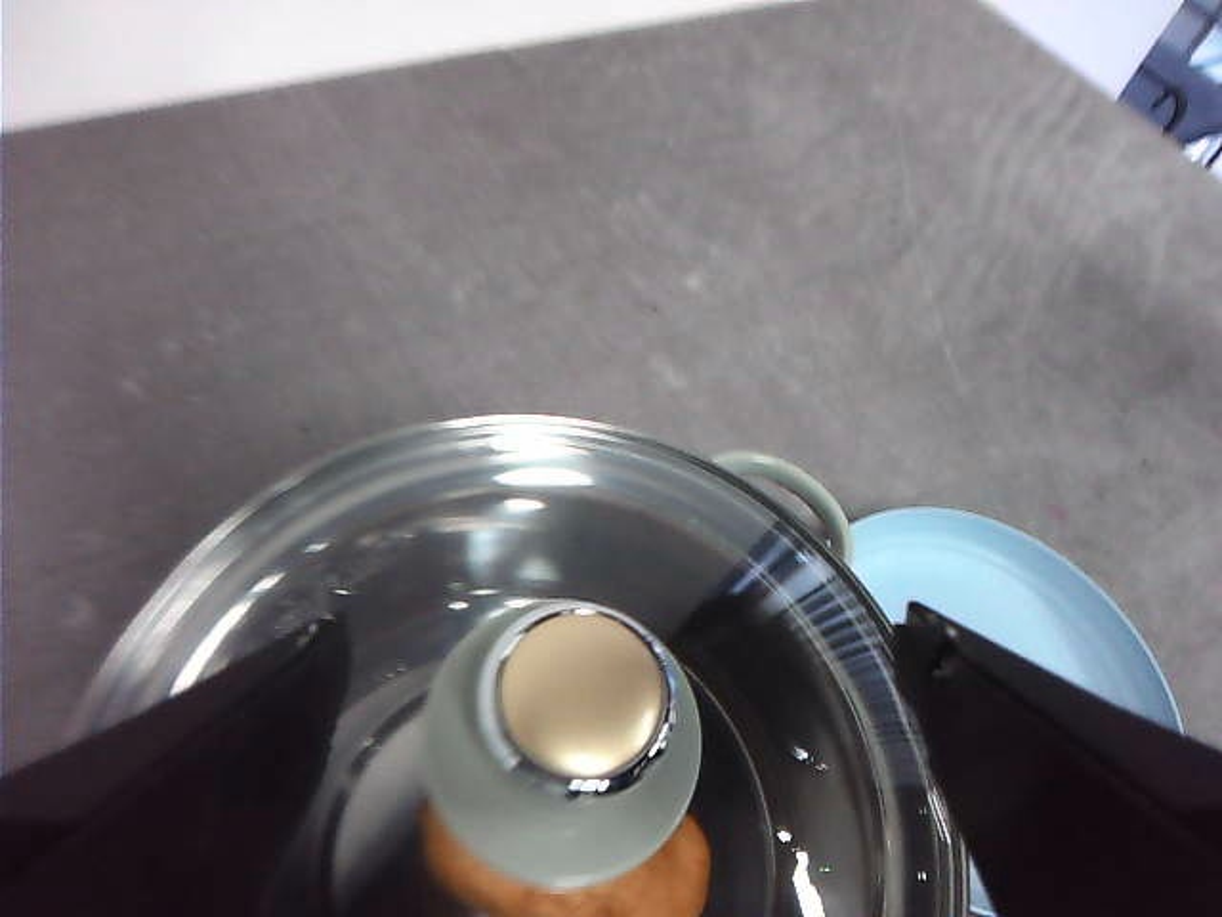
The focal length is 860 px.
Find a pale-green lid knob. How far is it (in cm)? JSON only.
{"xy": [564, 736], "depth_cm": 19.5}
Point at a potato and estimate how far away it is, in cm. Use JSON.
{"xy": [657, 881], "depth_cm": 26.2}
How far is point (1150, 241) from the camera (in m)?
0.70
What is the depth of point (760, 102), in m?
0.72
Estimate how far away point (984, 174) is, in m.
0.72
